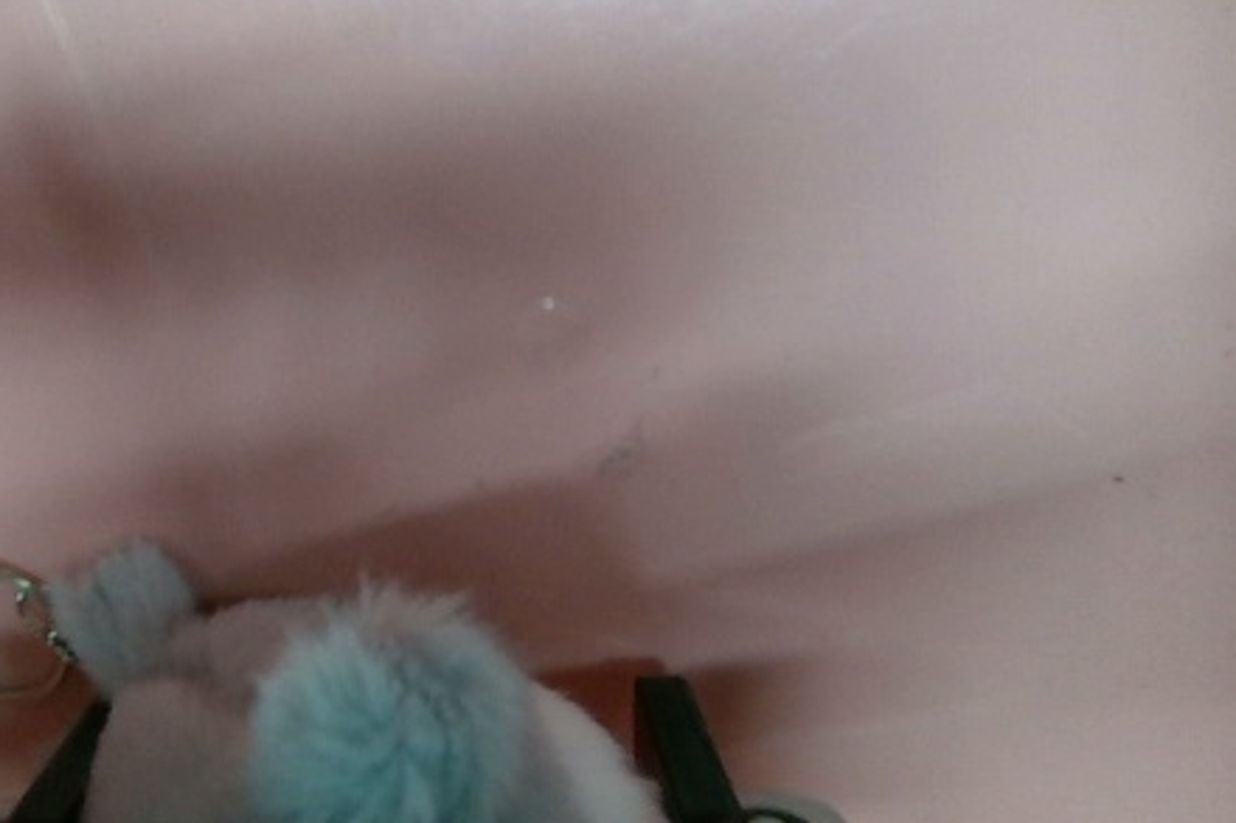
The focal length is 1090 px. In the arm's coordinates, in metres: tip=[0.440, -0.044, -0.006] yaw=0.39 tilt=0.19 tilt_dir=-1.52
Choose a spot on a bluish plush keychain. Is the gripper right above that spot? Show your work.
Bluish plush keychain: at (363, 785)
Going straight down, the gripper lands at: (395, 720)
Offset right in the picture ≈ 0.002 m
Offset up in the picture ≈ 0.022 m (as if seen from straight overhead; perspective puts the point's pixel below the landing spot)
Picture right, in the arm's axes = (cos(yaw), sin(yaw)) = (cos(0.39), sin(0.39)) = (0.925, 0.380)
Picture up, in the arm's axes = (-sin(yaw), cos(yaw)) = (-0.380, 0.925)
Move = offset right × picture right + offset up × picture up = 0.002 × (0.925, 0.380) + 0.022 × (-0.380, 0.925) = (-0.007, 0.021) m
New position = tip + move = (0.440, -0.044) + (-0.007, 0.021) = (0.433, -0.023) m
Distance to move = √((-0.007)² + 0.021²) = 0.022 m
Lined up (within 0.02 m)? 0.022 ≥ 0.02, so no
